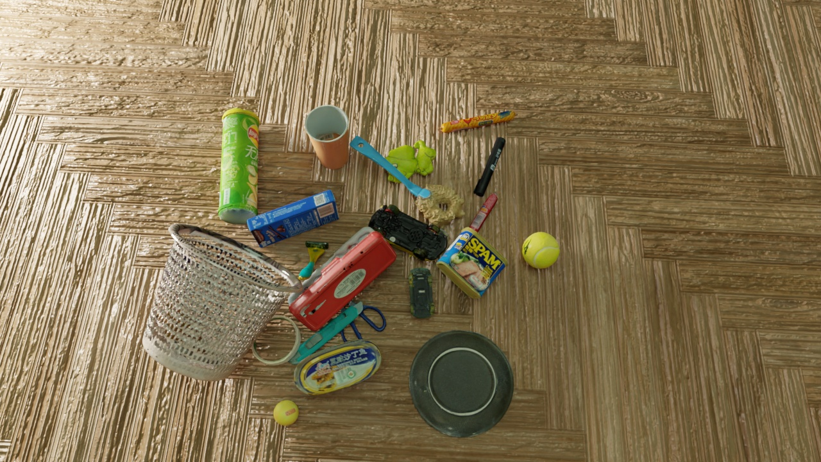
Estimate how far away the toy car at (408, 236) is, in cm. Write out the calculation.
Opposite edges: (371, 215), (444, 251)
True size parallel to the image plane ≈ 14.9 cm
Size in pixels = sqrt((444 - 371)^2 + (251 - 215)^2) = 81 px
Focal length ≈ 590 px
Depth = focal length * true size / size in pixels = 590 * 14.9 / 81 = 108.5 cm
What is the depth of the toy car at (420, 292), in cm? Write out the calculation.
Opposite edges: (419, 267), (423, 318)
True size parallel to the image plane ≈ 9.0 cm
Size in pixels = sqrt((423 - 419)^2 + (318 - 267)^2) = 51 px
Depth = focal length * true size / size in pixels = 590 * 9.0 / 51 = 104.1 cm
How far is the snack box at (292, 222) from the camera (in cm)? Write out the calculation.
Opposite edges: (251, 233), (335, 202)
True size parallel to the image plane ≈ 16.3 cm
Size in pixels = sqrt((335 - 251)^2 + (233 - 202)^2) = 90 px
Depth = focal length * true size / size in pixels = 590 * 16.3 / 90 = 106.9 cm
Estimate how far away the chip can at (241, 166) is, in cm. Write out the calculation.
Opposite edges: (241, 108), (236, 224)
True size parallel to the image plane ≈ 21.9 cm
Size in pixels = sqrt((241 - 236)^2 + (224 - 108)^2) = 116 px
Depth = focal length * true size / size in pixels = 590 * 21.9 / 116 = 111.4 cm
